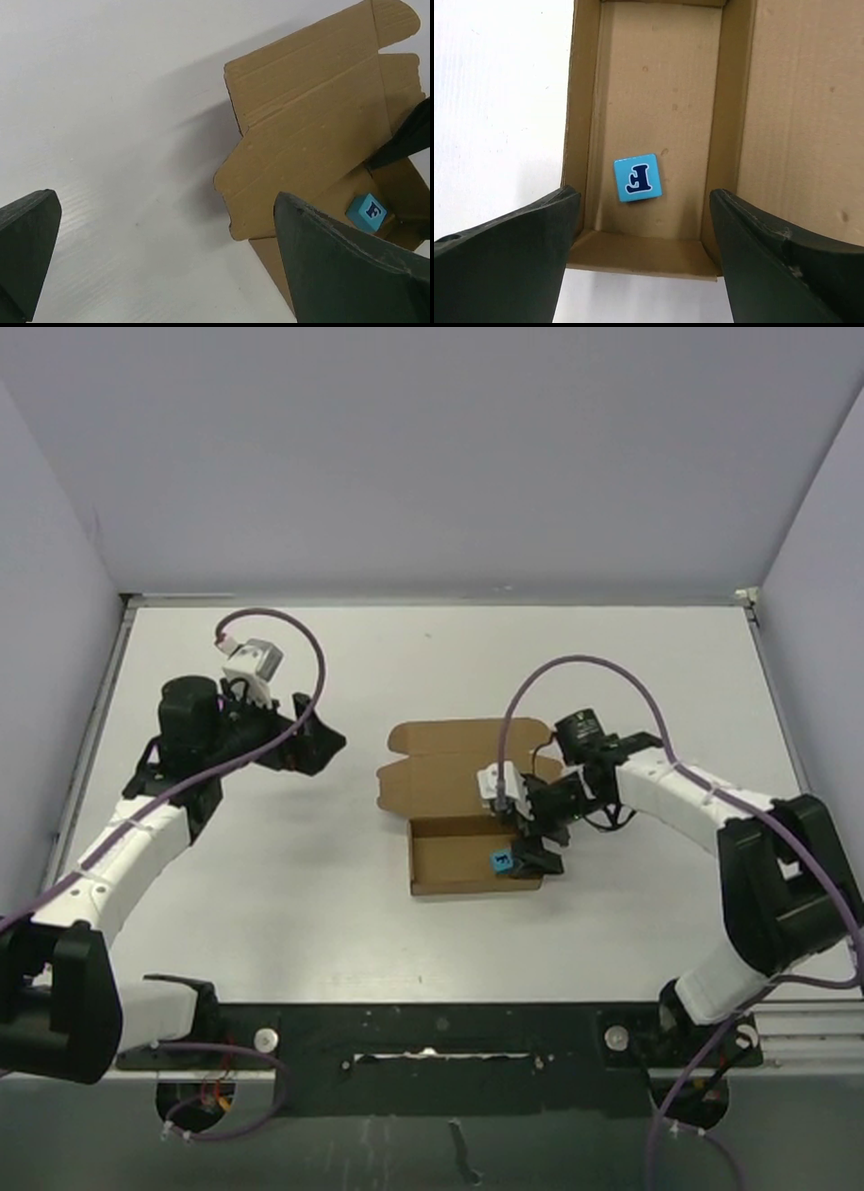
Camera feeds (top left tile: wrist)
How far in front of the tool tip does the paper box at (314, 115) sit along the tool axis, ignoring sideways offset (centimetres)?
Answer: 14.0
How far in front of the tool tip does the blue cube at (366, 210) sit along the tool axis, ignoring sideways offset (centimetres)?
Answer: 11.3
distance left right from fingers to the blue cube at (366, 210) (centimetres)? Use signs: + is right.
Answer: 19.7
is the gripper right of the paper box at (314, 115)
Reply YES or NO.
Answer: NO
